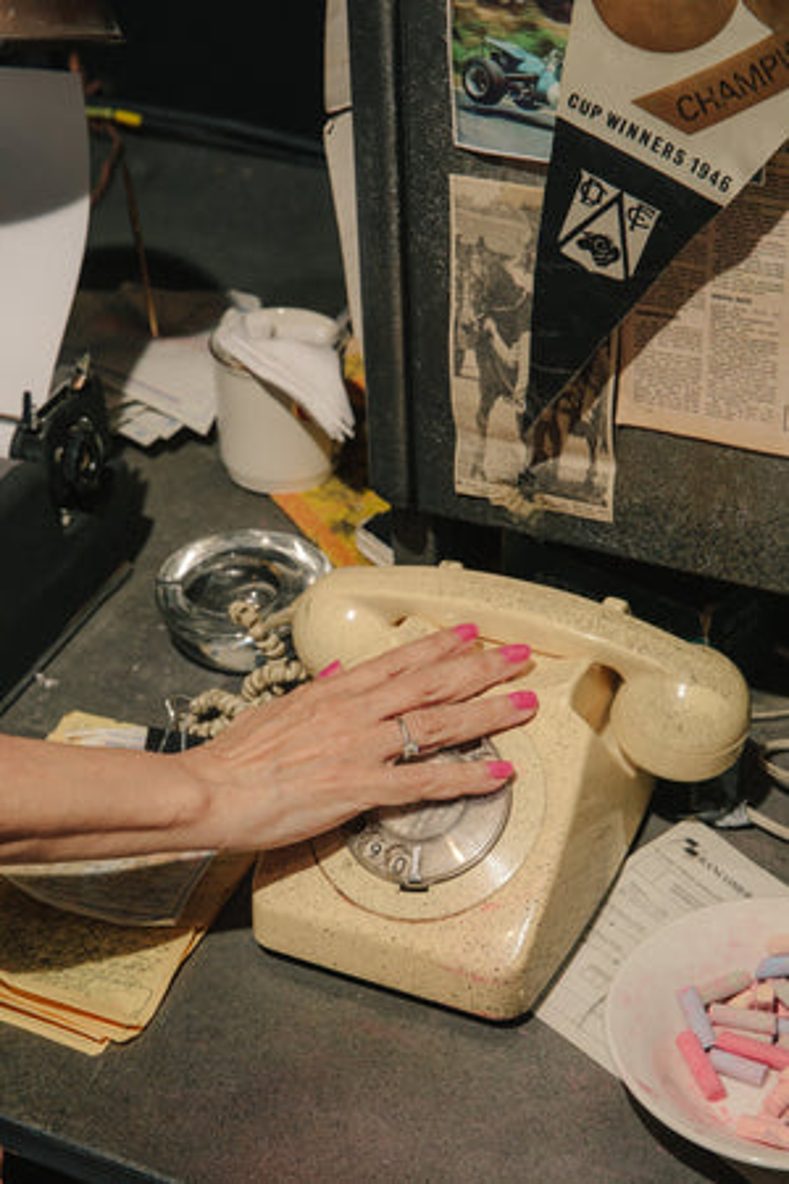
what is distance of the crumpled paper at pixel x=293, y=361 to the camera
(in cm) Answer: approximately 130.0 centimeters
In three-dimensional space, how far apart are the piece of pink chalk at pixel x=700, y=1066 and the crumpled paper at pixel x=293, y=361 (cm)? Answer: approximately 54.2 centimeters
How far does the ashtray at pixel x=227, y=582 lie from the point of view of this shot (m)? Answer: approximately 1.271 meters
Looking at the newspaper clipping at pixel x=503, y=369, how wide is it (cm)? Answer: approximately 8.8 centimeters
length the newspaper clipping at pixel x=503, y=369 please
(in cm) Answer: approximately 18.0 centimeters
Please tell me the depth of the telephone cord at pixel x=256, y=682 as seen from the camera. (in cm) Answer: approximately 116.2 centimeters
